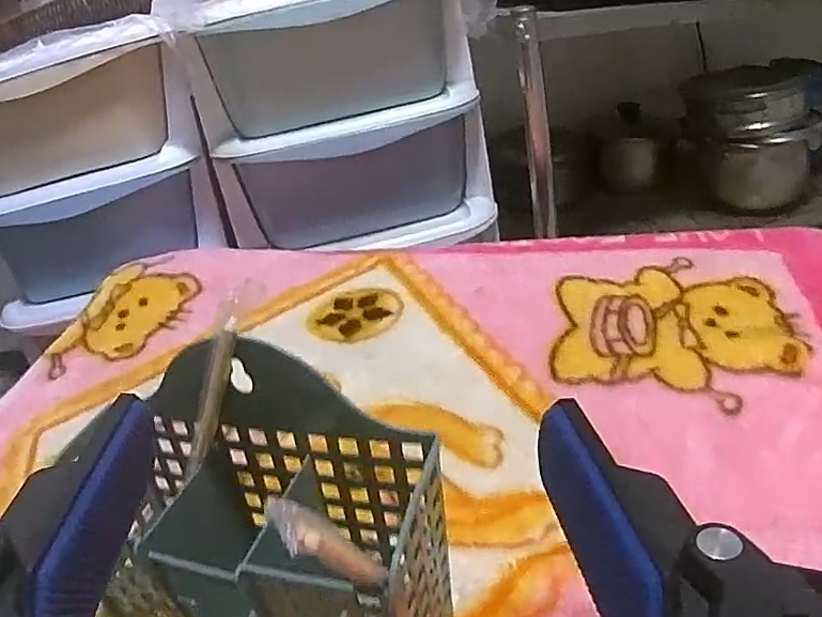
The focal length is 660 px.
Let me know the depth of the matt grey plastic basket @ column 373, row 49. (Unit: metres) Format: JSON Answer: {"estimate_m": 0.751}
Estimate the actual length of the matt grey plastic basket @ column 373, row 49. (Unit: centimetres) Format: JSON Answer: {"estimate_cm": 29.0}
